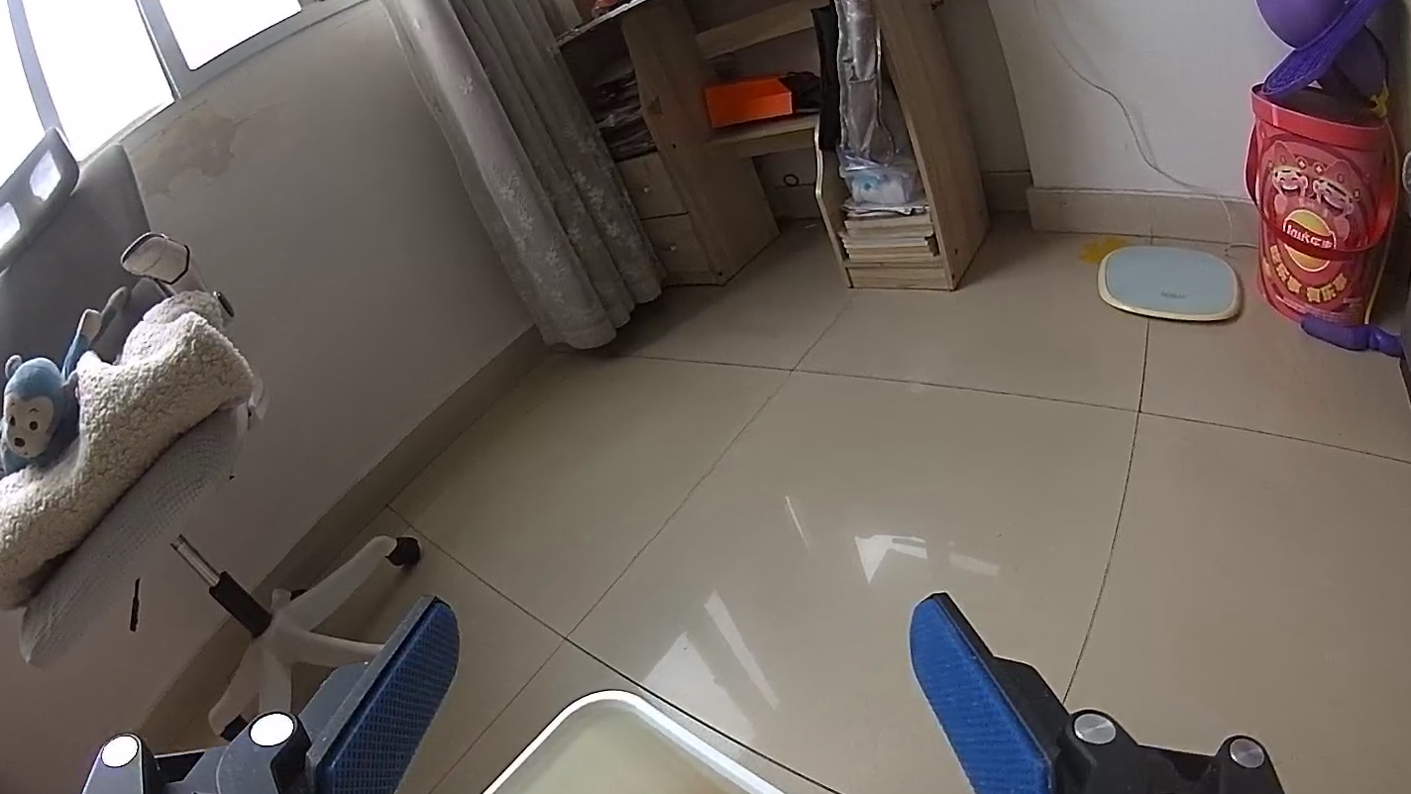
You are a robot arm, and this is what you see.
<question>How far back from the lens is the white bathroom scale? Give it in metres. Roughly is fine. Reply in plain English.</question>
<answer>Relative to the camera, the white bathroom scale sits at a depth of 0.79 m.</answer>
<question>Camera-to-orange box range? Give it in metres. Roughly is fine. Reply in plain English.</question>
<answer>The depth at the orange box is 1.23 m.</answer>
